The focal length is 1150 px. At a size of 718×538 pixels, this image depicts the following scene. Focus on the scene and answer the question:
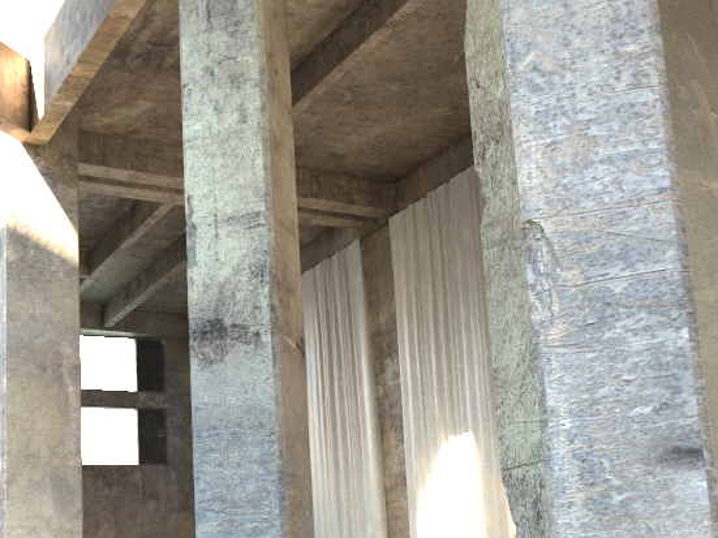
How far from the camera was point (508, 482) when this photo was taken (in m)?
3.57

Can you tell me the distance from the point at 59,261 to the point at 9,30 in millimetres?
2051

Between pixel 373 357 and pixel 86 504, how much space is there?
353 inches

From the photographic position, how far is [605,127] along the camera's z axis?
2397 mm

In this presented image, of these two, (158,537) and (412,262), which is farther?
(158,537)

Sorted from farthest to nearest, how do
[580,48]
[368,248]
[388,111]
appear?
1. [368,248]
2. [388,111]
3. [580,48]

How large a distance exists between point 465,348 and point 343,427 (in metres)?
4.17

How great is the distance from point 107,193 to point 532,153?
1750cm

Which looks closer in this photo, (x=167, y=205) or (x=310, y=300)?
(x=167, y=205)

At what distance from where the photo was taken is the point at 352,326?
21691 mm

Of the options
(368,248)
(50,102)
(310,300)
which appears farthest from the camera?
(310,300)

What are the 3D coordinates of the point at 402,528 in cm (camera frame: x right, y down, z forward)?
(75, 453, 1966)

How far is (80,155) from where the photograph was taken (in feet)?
59.5

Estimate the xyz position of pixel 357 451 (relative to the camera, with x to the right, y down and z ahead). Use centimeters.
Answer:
(-2, 337, 2095)

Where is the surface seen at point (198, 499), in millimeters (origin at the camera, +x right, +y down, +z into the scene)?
(-537, 772, 3789)

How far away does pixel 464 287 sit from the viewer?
18.5m

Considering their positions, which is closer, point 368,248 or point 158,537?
point 368,248

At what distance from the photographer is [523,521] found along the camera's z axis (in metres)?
3.48

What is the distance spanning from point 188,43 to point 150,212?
1644 centimetres

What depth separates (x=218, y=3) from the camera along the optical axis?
4.30 metres

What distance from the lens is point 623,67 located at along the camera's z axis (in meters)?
2.42

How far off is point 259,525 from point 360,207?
1700cm

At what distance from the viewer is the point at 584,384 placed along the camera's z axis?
2.26 m
